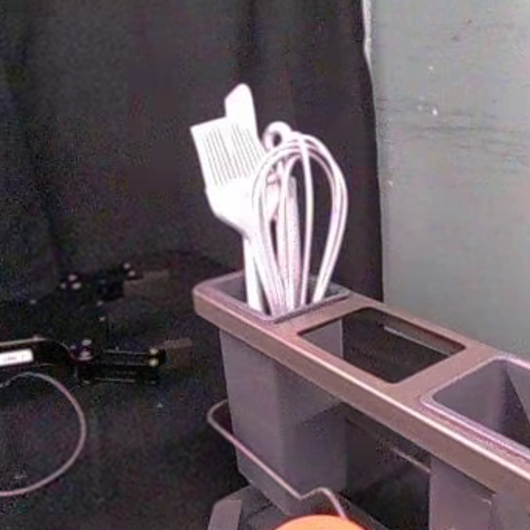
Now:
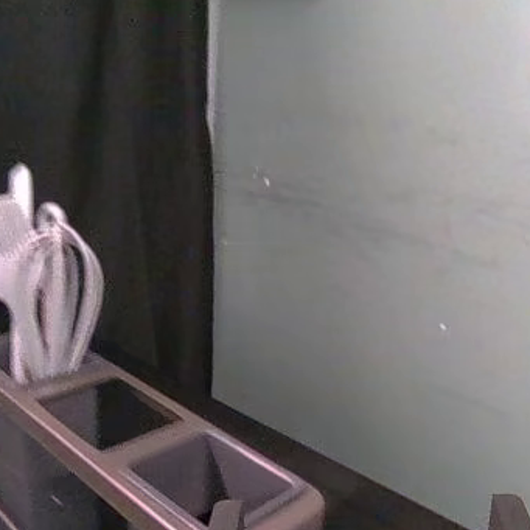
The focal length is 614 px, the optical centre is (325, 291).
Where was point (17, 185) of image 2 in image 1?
[237, 108]
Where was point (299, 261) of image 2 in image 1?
[475, 195]
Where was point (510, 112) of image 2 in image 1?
out of view
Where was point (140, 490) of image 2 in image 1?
[457, 424]
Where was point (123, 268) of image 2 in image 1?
hidden
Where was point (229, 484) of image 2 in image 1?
out of view
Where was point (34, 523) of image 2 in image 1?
[288, 467]
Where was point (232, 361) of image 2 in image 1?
[404, 307]
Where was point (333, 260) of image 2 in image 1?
[515, 189]
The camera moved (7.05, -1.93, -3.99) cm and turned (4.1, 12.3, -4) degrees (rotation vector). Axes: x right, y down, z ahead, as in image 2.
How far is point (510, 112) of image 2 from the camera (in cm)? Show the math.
Match in image 1: out of view, so can't triangulate
Depth by eye: about 70.8 cm
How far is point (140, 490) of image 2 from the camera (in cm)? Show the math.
Match in image 1: (457, 424)
Lens distortion: small
With the camera's turn undone = (457, 424) rotated by (-4.1, -12.3, 4) degrees = (313, 472)
Shift in x = 313 - 140 = 173 px
Pixels from centre = 313 - 325 = -12 px
Depth = (focal length * move right - pixels from centre * move ahead) / shift = (614 * 7.05 - (-12) * (-3.99)) / 173 = (4328.7 - 47.88) / 173 = 4280.82 / 173 = 24.7 cm
